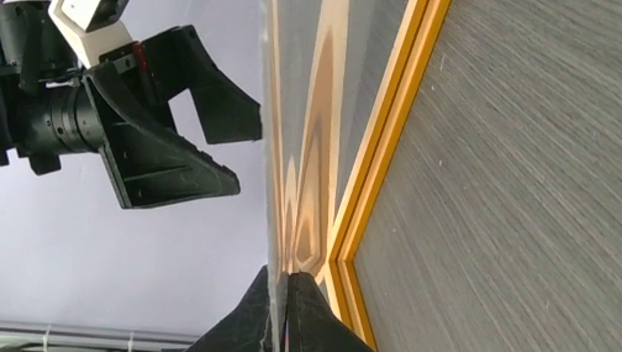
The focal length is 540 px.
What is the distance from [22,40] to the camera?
40.2 cm

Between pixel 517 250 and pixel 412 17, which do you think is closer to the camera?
pixel 517 250

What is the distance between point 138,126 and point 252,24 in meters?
0.323

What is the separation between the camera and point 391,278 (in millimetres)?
369

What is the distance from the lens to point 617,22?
0.209 m

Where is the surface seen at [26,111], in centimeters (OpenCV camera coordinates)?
(-21.9, -4.9, 40.8)

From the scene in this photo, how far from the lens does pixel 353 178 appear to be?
426 millimetres

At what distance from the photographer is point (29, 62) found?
40.1 centimetres

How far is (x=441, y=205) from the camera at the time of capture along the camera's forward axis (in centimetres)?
31.8

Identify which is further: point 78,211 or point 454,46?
point 78,211

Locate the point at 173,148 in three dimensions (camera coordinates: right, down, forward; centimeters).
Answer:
(-9.3, -1.8, 35.9)

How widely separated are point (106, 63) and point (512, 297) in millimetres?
288

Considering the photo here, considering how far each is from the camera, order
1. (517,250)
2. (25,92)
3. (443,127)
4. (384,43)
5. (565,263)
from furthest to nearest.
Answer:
1. (384,43)
2. (25,92)
3. (443,127)
4. (517,250)
5. (565,263)

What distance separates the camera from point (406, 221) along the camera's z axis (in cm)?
36.3

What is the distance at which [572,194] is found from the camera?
21.6cm

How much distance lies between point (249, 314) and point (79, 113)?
1.116 feet

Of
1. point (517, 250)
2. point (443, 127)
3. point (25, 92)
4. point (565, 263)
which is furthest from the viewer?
point (25, 92)

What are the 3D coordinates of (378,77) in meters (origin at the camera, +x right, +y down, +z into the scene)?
(0.056, -0.082, 0.458)

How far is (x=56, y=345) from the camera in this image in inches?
32.78

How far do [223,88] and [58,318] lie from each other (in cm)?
59.7

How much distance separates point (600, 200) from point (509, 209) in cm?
5.5

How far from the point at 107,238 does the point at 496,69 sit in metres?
0.647

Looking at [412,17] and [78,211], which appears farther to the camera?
[78,211]
